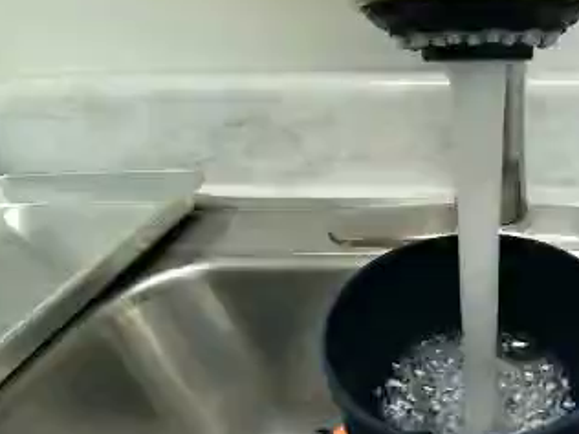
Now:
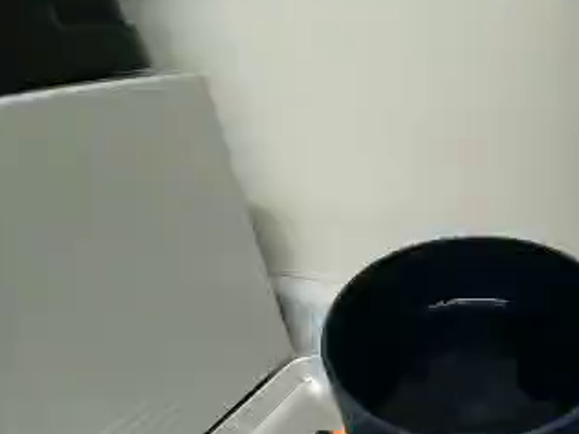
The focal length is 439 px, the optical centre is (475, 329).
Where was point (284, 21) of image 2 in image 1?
out of view
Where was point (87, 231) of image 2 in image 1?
out of view
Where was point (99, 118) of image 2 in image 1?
out of view
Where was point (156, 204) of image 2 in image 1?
out of view
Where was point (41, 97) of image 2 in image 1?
out of view
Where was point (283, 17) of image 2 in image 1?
out of view
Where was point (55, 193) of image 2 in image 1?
out of view
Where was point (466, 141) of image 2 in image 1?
out of view
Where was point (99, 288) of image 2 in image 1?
out of view
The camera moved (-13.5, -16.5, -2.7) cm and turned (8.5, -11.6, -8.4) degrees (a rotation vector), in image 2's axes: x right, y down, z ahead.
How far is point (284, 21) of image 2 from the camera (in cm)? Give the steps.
Match in image 1: out of view, so can't triangulate
Depth by eye ≈ 38.7 cm
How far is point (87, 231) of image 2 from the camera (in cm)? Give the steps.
Match in image 1: out of view, so can't triangulate
Depth by eye ≈ 29.6 cm
